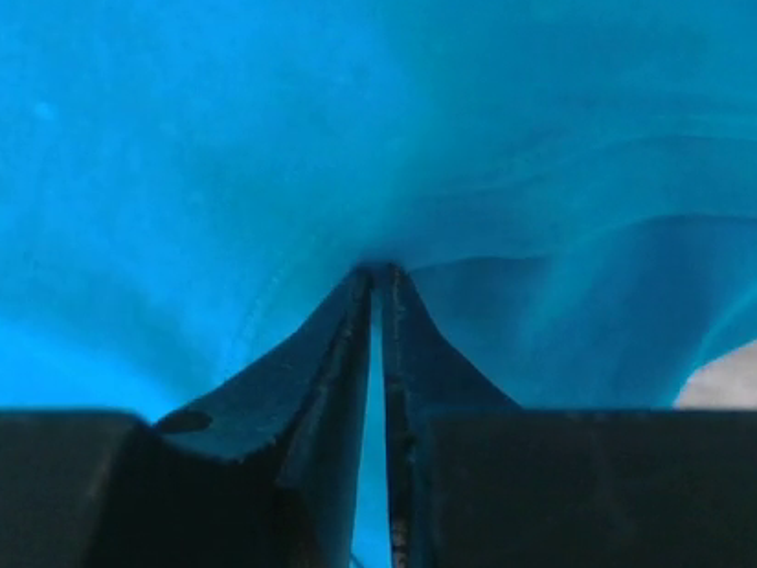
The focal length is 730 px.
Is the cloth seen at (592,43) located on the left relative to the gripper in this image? No.
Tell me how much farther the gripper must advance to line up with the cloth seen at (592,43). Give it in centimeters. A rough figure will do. 2 cm.
